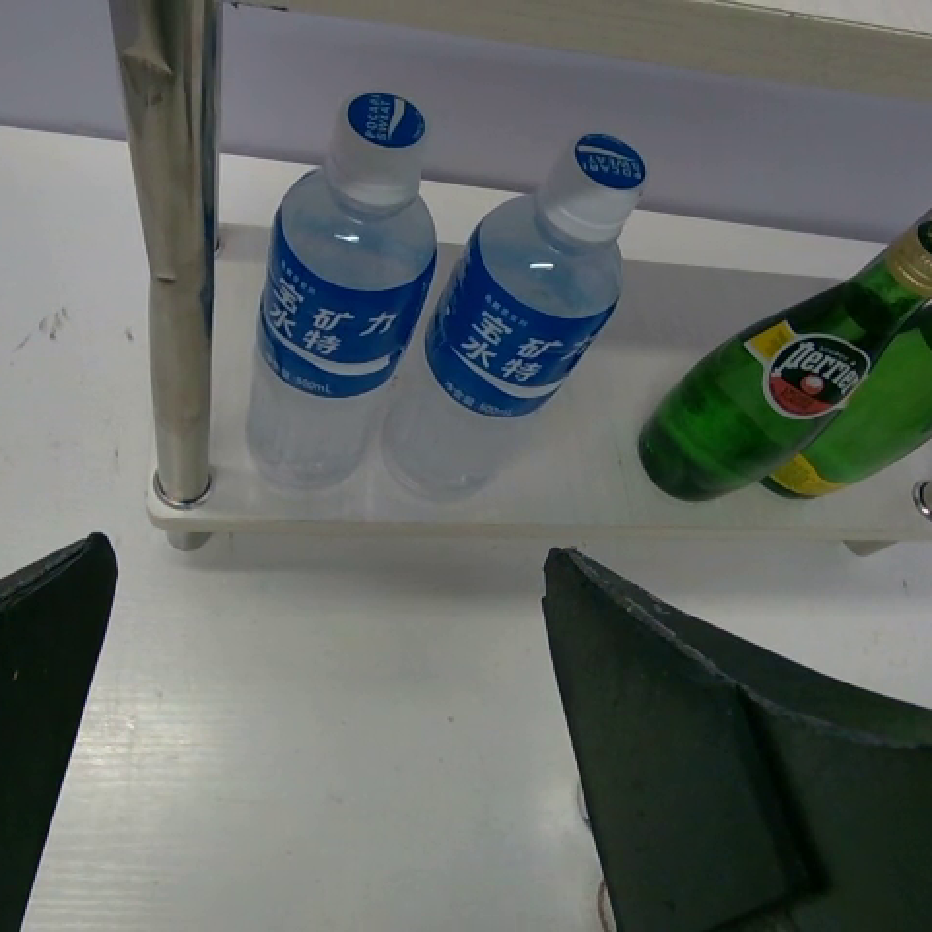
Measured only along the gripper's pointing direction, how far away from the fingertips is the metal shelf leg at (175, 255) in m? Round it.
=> 0.11 meters.
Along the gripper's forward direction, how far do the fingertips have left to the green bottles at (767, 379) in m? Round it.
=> 0.18 meters.
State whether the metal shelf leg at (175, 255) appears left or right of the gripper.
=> Left.
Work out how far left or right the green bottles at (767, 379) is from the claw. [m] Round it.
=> 0.19 meters to the right.
